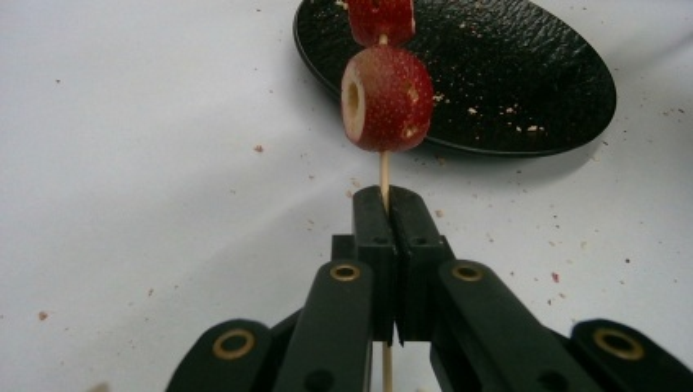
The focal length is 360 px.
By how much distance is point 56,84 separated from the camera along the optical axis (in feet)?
0.637

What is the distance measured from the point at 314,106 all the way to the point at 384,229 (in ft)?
0.473

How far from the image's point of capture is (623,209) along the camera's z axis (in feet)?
0.623

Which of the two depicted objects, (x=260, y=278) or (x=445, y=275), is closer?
(x=445, y=275)

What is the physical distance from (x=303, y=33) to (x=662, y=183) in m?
0.230

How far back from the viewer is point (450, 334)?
0.065 metres

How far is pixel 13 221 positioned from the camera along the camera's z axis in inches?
5.67

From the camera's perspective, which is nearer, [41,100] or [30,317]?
[30,317]

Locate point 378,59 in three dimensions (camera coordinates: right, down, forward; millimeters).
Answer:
(7, -32, 82)

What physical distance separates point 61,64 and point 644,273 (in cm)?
32.9

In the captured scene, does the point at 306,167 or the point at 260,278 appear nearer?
the point at 260,278

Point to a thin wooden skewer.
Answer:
[384,173]

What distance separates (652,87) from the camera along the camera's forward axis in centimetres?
27.1

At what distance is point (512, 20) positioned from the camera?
27.5cm

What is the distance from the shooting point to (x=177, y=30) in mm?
238

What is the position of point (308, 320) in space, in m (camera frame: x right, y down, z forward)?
(-0.006, 0.020, 0.058)

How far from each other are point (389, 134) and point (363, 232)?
2.4cm

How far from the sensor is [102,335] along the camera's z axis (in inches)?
4.85
